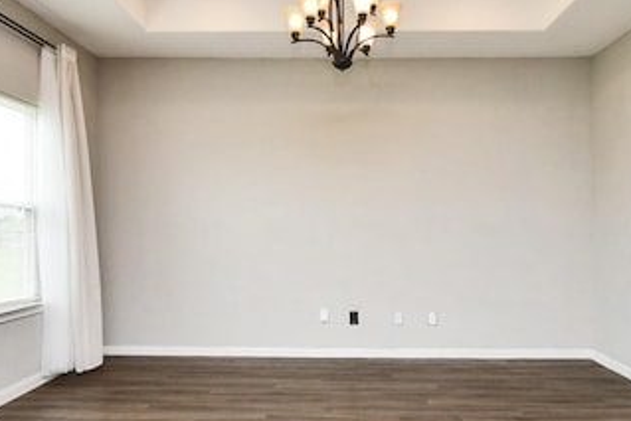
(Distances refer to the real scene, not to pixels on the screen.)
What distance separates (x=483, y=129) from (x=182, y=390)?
3.53 m

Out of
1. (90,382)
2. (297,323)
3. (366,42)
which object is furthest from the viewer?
(297,323)

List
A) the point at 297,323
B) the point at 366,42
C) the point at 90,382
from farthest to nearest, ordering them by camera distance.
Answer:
the point at 297,323, the point at 90,382, the point at 366,42

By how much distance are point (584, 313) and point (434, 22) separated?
302 cm

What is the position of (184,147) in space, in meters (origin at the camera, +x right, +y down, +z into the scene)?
(-1.25, -0.60, 5.33)

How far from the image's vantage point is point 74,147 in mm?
4558

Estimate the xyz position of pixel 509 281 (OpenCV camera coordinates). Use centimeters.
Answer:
(185, 68, 509)

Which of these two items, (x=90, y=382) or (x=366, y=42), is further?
(x=90, y=382)

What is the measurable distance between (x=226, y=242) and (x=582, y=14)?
3.61 meters

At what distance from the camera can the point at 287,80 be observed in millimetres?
5292

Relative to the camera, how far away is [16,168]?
4.28 metres

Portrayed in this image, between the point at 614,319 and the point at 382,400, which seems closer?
the point at 382,400

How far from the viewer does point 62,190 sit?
14.5ft

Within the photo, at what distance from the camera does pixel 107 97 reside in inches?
213

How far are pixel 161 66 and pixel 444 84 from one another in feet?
8.96

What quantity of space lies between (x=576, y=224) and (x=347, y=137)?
92.1 inches

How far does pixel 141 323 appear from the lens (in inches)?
208

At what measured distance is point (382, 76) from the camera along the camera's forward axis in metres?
5.24

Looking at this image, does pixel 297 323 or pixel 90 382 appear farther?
pixel 297 323

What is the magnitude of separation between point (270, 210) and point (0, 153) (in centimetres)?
225

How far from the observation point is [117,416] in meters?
3.57

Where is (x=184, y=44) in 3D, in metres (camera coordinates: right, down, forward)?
(-1.15, -1.47, 4.92)

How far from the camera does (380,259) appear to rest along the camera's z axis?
519cm
